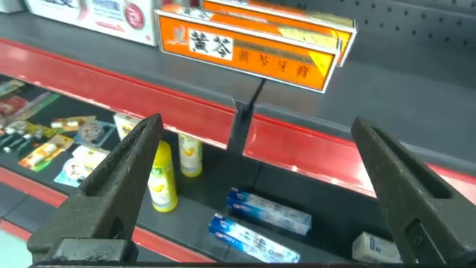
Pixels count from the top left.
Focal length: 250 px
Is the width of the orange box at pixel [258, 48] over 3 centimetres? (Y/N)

Y

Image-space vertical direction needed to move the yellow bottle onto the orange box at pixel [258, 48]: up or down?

up

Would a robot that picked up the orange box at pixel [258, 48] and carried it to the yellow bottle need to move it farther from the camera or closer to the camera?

farther

